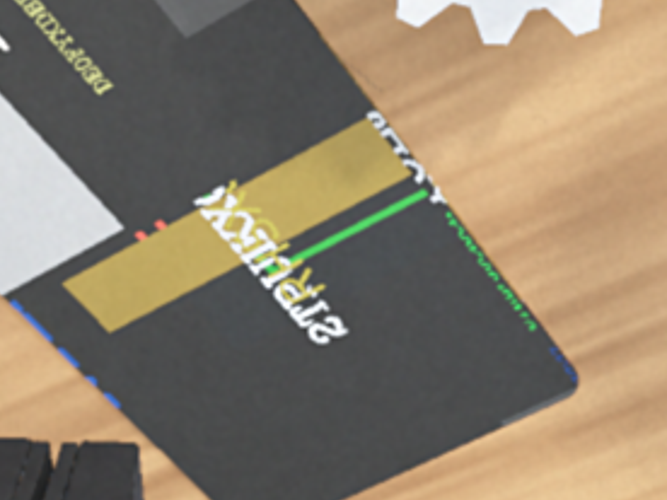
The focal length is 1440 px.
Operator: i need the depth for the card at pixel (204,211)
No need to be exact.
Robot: 17 cm.
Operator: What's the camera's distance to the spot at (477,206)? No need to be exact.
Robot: 17 cm.
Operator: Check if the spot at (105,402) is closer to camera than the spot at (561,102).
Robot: No.
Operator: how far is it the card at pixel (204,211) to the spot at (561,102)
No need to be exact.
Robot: 4 cm.
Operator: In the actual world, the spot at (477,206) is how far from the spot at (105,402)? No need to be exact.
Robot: 6 cm.
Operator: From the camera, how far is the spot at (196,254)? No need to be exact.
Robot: 18 cm.
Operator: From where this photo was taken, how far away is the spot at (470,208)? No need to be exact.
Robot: 17 cm.
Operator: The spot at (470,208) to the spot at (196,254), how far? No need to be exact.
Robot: 3 cm.
